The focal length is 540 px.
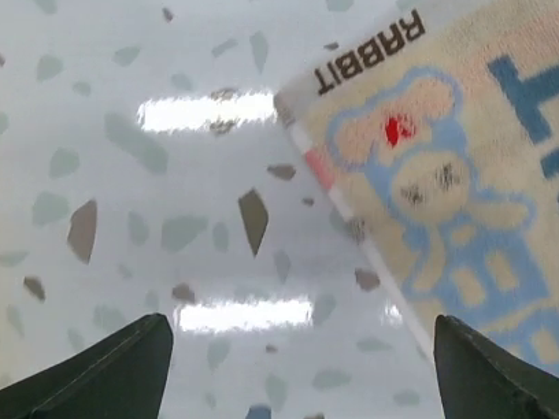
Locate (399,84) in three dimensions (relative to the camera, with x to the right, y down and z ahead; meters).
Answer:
(0.046, -0.048, 0.203)

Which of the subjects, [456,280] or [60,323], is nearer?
[456,280]

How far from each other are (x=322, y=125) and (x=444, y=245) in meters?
0.07

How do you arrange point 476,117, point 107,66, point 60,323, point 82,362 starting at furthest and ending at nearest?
point 60,323 → point 107,66 → point 476,117 → point 82,362

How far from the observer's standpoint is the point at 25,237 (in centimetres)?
24.0

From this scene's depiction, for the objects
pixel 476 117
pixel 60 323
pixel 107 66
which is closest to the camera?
pixel 476 117

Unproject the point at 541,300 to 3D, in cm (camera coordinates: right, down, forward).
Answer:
(10.7, 3.7, 20.7)

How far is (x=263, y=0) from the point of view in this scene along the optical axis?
20.7cm

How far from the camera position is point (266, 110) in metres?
0.21

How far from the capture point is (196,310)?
0.764ft

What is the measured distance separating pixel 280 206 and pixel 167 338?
8.5 cm

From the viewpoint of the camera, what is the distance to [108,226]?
0.23 meters

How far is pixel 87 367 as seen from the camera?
0.343 ft

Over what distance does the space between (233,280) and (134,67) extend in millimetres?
94

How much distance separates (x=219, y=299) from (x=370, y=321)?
0.07m

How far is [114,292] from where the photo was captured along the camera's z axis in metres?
0.24

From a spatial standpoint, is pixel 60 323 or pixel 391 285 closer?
pixel 391 285

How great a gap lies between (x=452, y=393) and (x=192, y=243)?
0.13 m

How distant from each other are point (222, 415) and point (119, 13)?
0.17 m

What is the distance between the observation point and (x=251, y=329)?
9.06 inches

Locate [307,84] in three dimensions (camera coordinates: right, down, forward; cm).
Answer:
(1.1, -4.8, 21.0)

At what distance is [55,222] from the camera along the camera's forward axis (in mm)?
237

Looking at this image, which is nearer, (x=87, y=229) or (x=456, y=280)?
(x=456, y=280)
